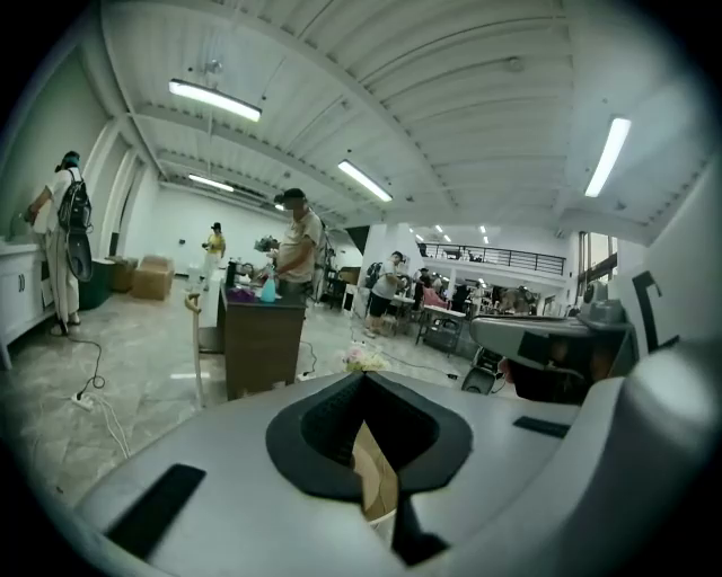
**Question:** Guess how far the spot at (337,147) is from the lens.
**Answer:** Roughly 6.8 ft

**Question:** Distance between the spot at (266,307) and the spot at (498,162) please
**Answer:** Roughly 9.5 ft

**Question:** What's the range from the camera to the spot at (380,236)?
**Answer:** Roughly 14.5 ft

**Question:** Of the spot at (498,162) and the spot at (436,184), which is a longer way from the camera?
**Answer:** The spot at (436,184)

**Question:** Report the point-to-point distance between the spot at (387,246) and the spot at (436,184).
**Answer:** Roughly 6.7 ft

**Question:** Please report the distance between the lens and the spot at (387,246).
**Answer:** Roughly 13.6 ft

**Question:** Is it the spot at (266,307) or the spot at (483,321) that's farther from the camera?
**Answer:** The spot at (266,307)

